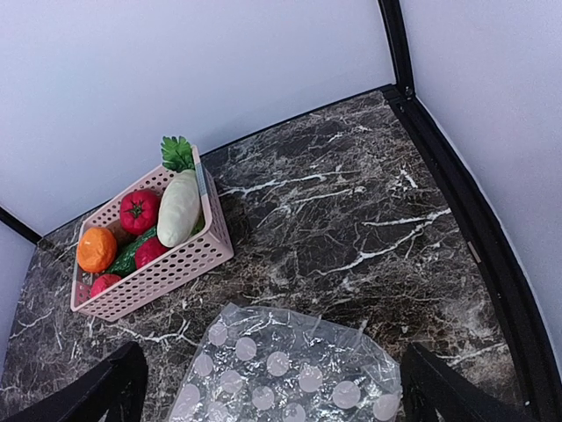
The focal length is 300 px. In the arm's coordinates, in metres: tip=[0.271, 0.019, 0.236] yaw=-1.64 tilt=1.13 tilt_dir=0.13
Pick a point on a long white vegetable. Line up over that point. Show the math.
Long white vegetable: at (180, 206)
Spot straight below the gripper: (357, 386)
Error right in the picture ≈ -0.184 m
Error up in the picture ≈ 0.216 m
Picture right, in the arm's axes = (cos(yaw), sin(yaw)) = (cos(-1.64), sin(-1.64)) = (-0.069, -0.998)
Picture up, in the arm's axes = (-sin(yaw), cos(yaw)) = (0.998, -0.069)
Move = error right × picture right + error up × picture up = -0.184 × (-0.069, -0.998) + 0.216 × (0.998, -0.069) = (0.228, 0.169) m
Goal = tip + move = (0.271, 0.019) + (0.228, 0.169) = (0.499, 0.188) m
Distance to move = √(0.228² + 0.169²) = 0.284 m
Lined up to begin with (within 0.02 m)? 0.284 ≥ 0.02, so no
